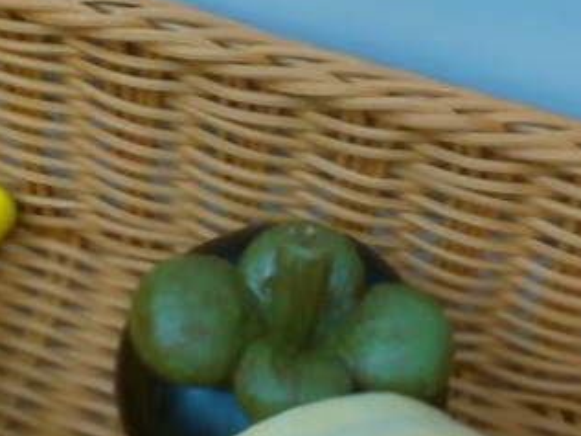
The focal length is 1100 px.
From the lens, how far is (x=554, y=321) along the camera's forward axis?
0.25 meters

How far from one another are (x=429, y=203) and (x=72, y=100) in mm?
81

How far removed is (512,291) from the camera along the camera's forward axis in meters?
0.25

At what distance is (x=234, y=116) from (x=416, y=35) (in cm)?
4.2

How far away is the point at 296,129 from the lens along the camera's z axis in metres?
0.23

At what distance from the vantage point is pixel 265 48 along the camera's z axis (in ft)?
0.74

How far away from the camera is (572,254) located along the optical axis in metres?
0.24

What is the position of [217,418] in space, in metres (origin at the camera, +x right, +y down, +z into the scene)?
(-0.013, 0.037, 0.201)

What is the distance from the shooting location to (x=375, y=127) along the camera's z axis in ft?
0.75

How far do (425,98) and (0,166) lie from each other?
0.337 feet

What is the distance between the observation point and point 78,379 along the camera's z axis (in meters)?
0.25

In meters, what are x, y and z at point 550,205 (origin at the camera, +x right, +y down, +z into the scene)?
(0.052, -0.002, 0.229)

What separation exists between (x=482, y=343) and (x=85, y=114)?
0.10 m

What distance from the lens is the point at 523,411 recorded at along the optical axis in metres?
0.26

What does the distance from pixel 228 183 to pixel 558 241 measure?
71 mm

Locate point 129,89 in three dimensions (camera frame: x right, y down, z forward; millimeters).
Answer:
(-34, -28, 235)

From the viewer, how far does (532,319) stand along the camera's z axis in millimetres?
250

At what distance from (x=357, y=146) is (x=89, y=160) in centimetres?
6.5
